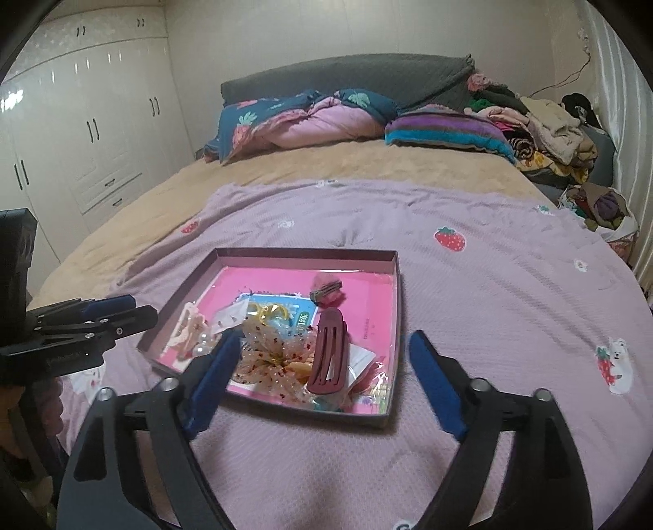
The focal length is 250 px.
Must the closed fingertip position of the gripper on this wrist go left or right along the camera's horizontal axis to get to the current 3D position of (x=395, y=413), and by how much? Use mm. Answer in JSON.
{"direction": "right", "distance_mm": 65}

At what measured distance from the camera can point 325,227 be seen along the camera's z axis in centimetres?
46.8

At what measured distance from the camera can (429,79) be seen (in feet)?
4.417

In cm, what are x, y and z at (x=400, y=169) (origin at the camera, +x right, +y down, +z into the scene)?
(23.9, -31.0, 72.4)

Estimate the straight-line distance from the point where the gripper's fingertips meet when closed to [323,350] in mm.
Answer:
114

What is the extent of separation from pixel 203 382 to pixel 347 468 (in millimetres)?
166

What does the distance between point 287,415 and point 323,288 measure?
0.502ft

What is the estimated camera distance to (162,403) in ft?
0.202

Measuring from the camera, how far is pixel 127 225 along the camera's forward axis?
0.785m

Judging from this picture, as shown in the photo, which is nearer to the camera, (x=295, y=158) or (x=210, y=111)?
(x=295, y=158)

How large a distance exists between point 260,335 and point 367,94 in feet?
4.149

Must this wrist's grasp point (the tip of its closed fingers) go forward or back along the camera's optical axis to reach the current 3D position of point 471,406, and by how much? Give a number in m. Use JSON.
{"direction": "back", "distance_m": 0.068}

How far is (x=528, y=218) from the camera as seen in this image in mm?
412

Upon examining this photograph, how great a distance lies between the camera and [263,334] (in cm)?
24.7

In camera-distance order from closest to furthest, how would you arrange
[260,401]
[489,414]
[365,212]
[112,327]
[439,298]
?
1. [489,414]
2. [112,327]
3. [260,401]
4. [439,298]
5. [365,212]

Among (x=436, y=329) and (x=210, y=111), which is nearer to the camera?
(x=436, y=329)

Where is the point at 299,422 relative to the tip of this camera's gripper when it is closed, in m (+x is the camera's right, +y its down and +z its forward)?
(-0.025, 0.108, 0.073)

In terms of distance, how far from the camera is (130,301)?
0.623 ft

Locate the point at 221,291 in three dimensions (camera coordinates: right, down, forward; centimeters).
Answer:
(-16.1, 3.7, 36.9)

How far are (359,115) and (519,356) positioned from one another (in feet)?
4.003

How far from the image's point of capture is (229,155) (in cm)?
121.5

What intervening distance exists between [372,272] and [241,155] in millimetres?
1215

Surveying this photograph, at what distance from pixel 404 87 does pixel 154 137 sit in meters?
2.391

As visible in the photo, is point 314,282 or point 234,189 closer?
point 314,282

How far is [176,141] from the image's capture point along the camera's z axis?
2.179 meters

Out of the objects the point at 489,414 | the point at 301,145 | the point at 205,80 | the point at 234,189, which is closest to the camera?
the point at 489,414

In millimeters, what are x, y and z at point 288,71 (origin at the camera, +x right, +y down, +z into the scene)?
(-299, -1634, 1590)
